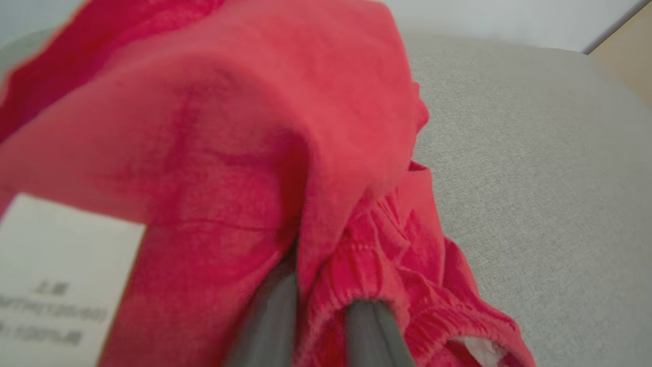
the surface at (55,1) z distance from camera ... 11.5 in.
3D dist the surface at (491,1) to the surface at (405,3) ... 5.9 in.
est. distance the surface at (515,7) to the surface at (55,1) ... 25.5 in.
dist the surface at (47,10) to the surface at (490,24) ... 24.8 in.
